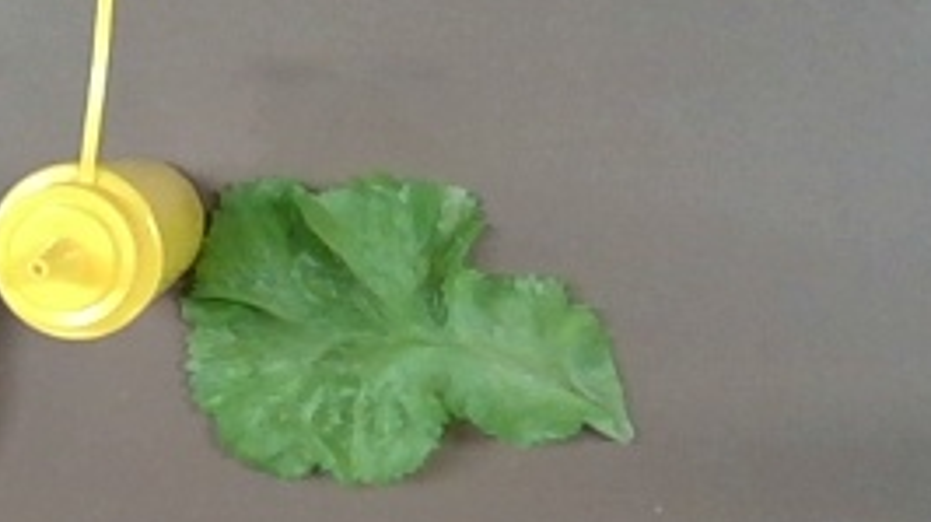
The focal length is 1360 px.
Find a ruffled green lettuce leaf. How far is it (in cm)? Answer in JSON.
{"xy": [397, 327], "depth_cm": 49.6}
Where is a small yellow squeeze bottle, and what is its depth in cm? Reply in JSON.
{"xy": [92, 250], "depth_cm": 35.4}
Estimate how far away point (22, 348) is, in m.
0.52
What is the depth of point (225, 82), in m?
0.49
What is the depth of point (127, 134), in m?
0.49
